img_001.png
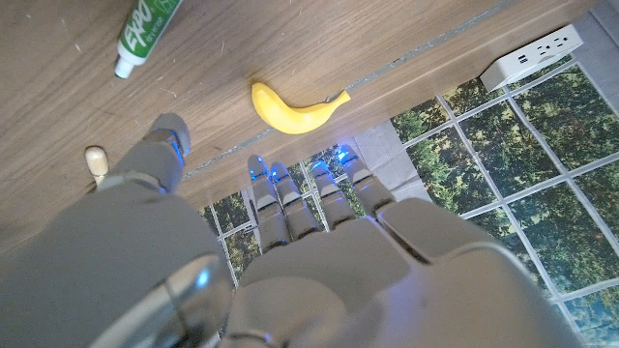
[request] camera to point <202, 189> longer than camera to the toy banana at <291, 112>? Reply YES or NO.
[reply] YES.
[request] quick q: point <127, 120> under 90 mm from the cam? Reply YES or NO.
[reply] NO.
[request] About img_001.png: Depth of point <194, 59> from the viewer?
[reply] About 192 mm.
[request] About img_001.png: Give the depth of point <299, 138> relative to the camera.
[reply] About 466 mm.
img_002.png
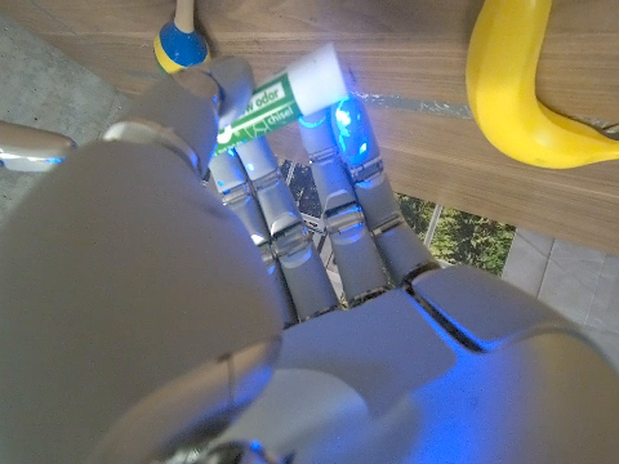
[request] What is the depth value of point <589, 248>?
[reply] About 388 mm.
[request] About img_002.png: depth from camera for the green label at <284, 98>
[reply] About 123 mm.
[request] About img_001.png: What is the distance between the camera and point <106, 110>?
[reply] About 208 mm.
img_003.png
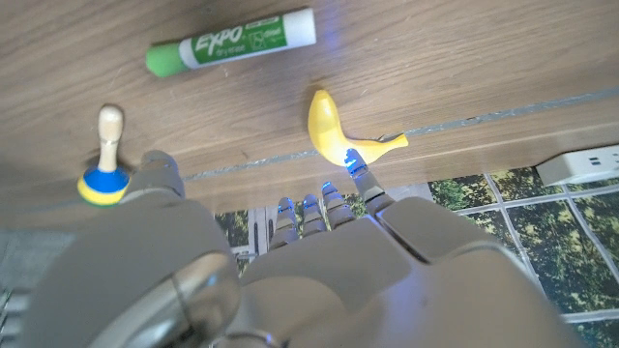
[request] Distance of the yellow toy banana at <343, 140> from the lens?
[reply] About 256 mm.
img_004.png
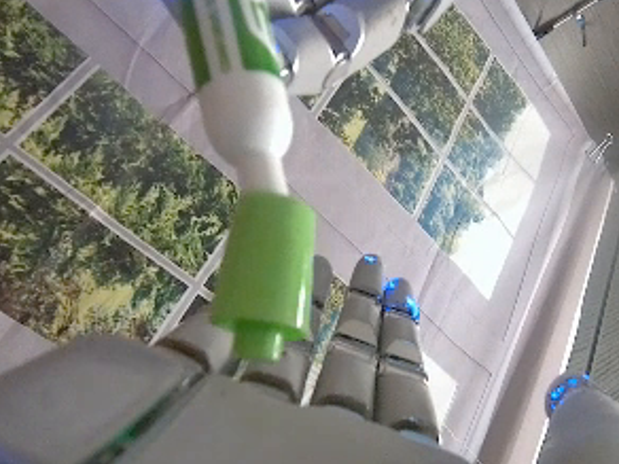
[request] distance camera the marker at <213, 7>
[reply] About 101 mm.
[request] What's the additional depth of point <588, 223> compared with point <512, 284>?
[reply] About 197 mm.
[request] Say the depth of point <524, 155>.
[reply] About 923 mm.
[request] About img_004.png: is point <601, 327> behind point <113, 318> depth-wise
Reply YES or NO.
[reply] YES.
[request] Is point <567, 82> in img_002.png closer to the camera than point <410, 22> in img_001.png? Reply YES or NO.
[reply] YES.
